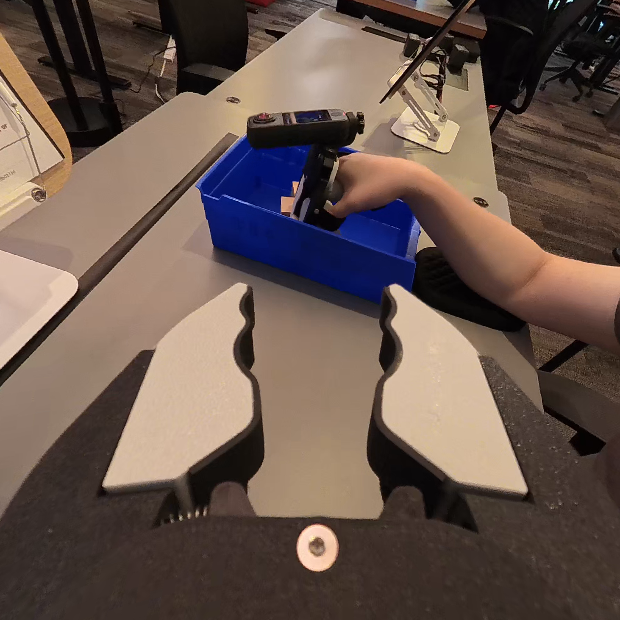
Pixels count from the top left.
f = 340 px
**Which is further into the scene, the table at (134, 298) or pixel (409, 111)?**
Pixel (409, 111)

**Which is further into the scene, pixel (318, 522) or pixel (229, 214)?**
Pixel (229, 214)

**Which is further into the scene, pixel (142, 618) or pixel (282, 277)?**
Pixel (282, 277)

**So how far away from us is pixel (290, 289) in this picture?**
Roughly 18.7 inches

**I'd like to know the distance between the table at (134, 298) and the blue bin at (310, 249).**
Roughly 8.8 inches

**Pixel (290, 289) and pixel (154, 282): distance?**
Roughly 6.9 inches

